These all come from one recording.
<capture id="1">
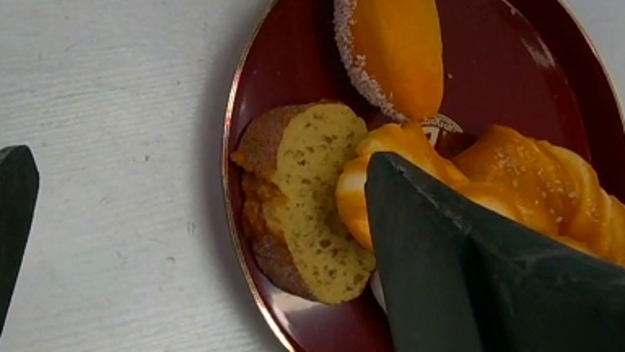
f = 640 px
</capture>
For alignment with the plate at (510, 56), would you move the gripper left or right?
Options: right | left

right

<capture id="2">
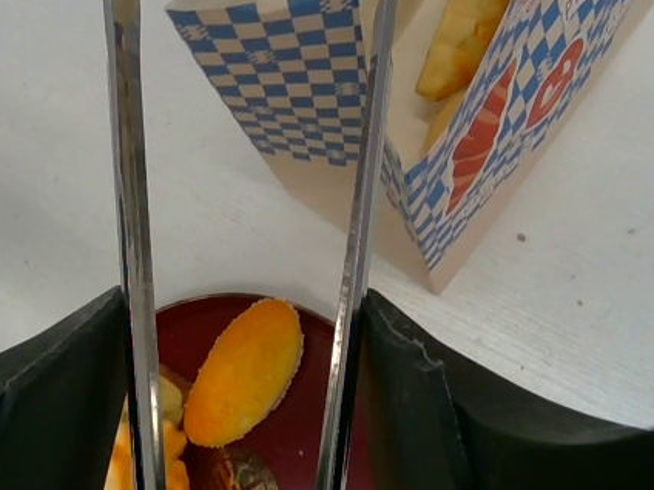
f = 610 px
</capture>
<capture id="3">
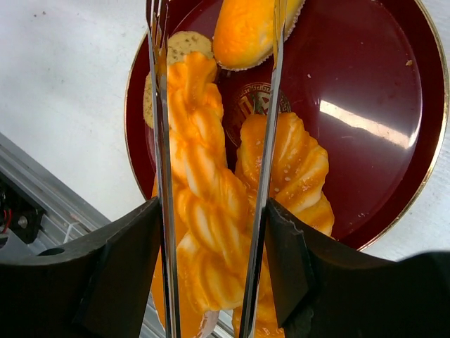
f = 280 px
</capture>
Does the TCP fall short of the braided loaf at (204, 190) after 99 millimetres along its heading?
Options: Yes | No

No

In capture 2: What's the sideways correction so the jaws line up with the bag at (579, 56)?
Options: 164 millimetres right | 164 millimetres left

164 millimetres right

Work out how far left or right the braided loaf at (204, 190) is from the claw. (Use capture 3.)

10 millimetres left.

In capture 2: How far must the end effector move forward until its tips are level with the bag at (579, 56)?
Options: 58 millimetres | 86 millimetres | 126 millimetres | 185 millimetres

185 millimetres

